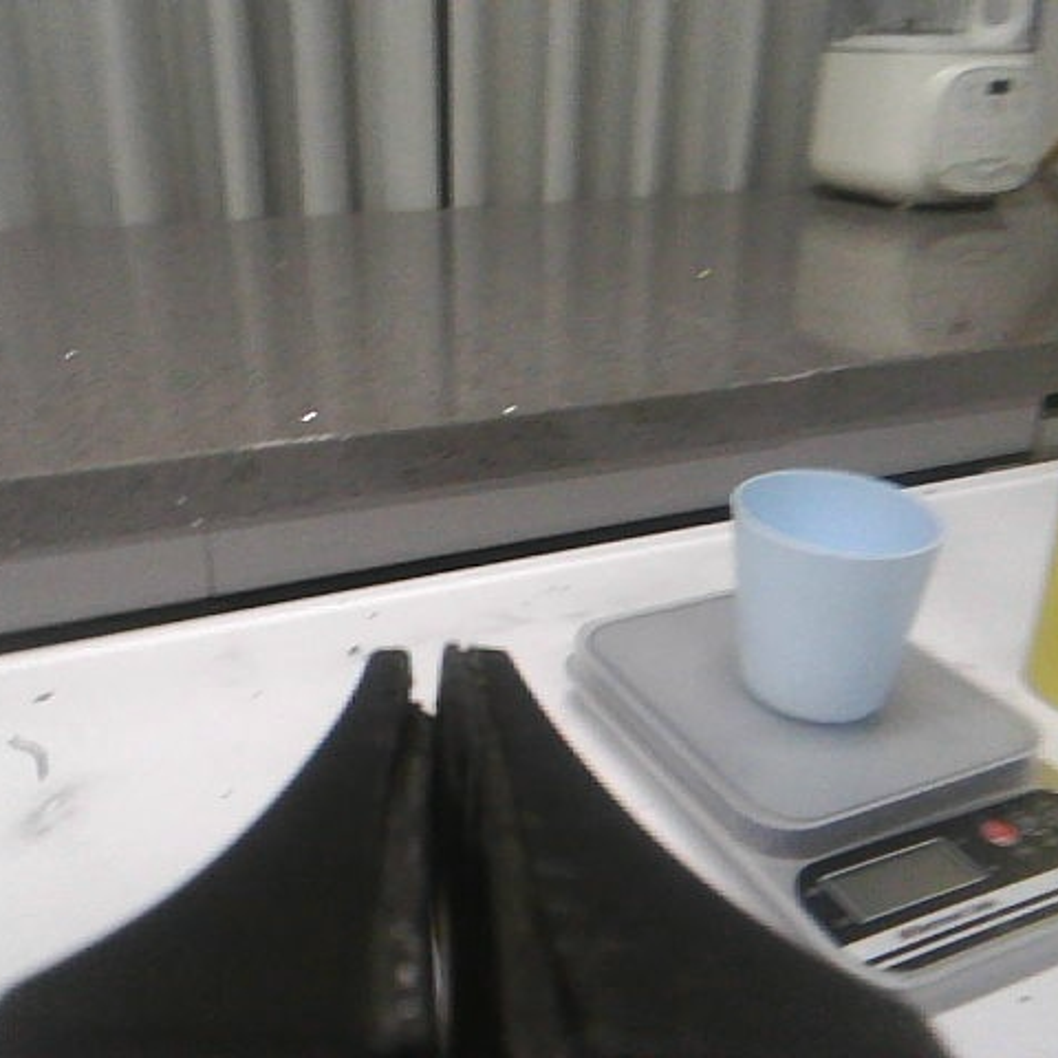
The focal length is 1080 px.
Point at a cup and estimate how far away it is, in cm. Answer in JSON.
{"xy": [847, 574], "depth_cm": 39.1}
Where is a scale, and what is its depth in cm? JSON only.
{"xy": [911, 838], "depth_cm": 39.6}
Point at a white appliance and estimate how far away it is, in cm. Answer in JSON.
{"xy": [931, 82], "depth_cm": 113.7}
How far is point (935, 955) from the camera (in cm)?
35.0
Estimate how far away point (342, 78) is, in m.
1.146
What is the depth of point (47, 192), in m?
1.105
